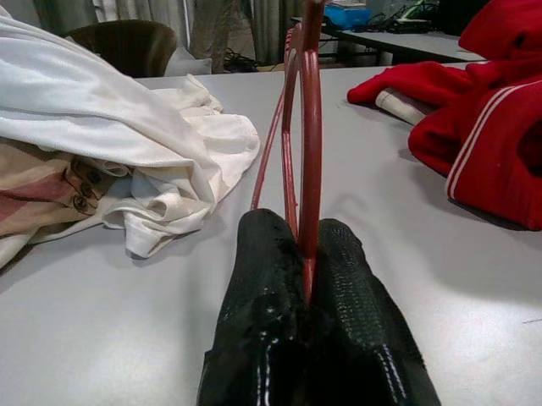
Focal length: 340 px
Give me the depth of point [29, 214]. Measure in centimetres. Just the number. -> 21.5
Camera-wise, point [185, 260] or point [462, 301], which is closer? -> point [462, 301]
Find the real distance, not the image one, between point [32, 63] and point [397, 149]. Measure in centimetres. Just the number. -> 33.5
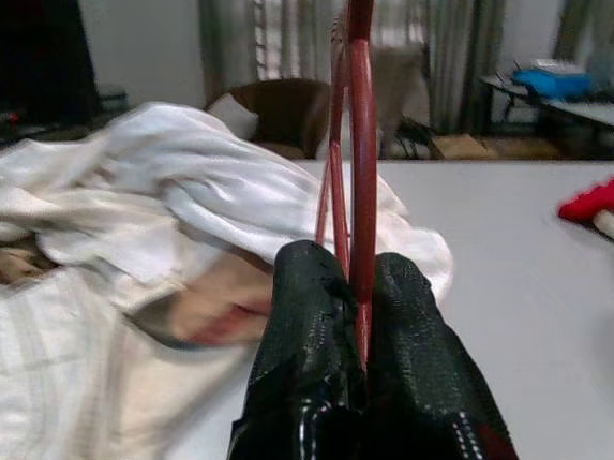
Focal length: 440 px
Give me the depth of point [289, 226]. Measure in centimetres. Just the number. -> 34.1
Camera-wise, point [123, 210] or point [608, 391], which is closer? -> point [608, 391]
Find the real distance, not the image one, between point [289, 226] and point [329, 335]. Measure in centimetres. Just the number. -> 27.8
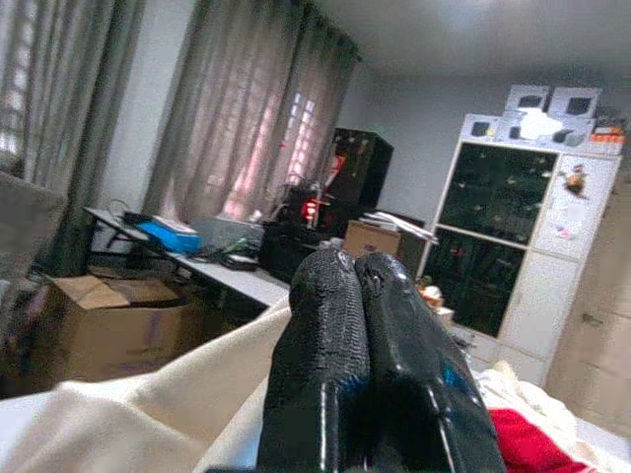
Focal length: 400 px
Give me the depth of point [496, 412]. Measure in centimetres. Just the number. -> 60.4
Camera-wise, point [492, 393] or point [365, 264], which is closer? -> point [365, 264]
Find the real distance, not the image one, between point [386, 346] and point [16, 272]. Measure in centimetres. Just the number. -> 123.3
